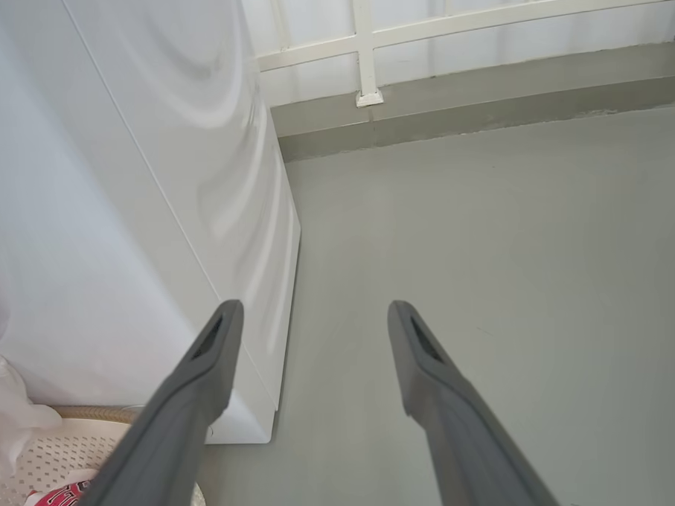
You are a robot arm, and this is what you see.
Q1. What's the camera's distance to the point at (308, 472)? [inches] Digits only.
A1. 16

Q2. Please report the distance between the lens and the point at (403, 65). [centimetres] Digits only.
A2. 117

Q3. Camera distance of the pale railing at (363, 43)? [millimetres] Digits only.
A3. 1014

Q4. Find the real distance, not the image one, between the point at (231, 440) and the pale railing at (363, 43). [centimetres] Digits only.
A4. 100

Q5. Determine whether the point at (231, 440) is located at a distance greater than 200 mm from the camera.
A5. Yep.

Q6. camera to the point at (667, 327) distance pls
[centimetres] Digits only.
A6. 51

